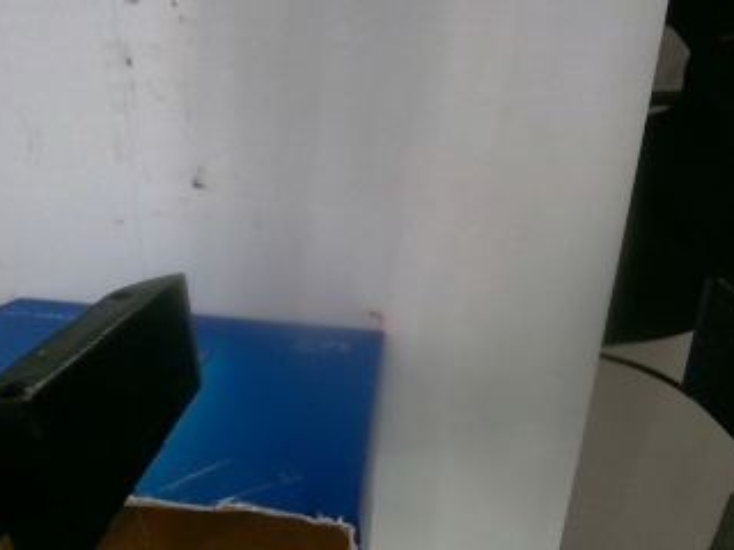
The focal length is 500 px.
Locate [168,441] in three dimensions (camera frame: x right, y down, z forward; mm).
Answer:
(-79, 66, 201)

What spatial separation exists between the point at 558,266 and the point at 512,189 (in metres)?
0.06

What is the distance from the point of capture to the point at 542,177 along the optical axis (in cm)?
28.2

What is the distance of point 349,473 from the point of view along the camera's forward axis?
0.625 ft

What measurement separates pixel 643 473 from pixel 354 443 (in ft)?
3.56

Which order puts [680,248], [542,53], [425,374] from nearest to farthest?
[542,53]
[425,374]
[680,248]

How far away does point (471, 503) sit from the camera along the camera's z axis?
0.35 meters

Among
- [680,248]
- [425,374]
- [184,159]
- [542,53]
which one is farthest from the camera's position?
[680,248]

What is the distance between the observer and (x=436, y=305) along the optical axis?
31.1 centimetres

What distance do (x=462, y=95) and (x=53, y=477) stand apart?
0.26 meters

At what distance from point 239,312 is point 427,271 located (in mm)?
124

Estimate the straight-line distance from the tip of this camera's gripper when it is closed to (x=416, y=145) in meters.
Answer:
0.19

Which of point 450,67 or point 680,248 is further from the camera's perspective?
point 680,248

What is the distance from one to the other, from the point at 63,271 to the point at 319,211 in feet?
0.57

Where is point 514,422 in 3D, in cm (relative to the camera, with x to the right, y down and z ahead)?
(10.0, 10.0, 33.1)

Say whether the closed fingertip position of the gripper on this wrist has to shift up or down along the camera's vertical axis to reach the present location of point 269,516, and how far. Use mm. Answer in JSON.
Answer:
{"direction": "down", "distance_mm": 76}

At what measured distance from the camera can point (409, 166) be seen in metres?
0.29

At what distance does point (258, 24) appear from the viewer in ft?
0.89

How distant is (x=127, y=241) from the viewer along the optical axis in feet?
1.04

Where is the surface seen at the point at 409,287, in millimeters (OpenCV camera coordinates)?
(27, 8, 309)

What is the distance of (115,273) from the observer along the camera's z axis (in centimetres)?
32.3

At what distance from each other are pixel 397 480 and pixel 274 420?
0.553 feet

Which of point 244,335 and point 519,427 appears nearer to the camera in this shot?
point 244,335

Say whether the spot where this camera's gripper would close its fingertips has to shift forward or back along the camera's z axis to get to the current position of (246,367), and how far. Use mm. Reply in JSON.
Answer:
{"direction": "forward", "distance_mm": 151}

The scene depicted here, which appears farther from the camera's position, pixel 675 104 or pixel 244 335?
pixel 675 104

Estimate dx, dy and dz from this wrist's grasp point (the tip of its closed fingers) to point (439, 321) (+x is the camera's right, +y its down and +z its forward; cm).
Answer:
(3.1, 2.3, 20.2)

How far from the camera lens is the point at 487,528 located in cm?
35.9
